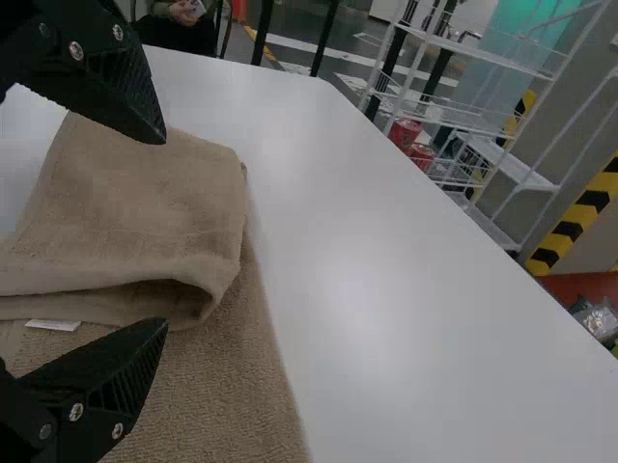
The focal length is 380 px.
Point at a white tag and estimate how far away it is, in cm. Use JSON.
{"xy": [59, 325], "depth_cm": 23.4}
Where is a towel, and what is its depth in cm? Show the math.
Position in the image: (127, 236)
Endpoints: (22, 215), (243, 228)
Apparent size = sqrt((243 - 22)**2 + (228 - 215)**2) = 221 px
Actual size ~ 17.0 cm
Distance = focal length * actual size / apparent size = 380 * 17.0 / 221 = 29.2 cm
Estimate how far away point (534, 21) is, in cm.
197.0
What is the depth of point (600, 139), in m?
1.78
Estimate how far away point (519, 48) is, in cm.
188.9
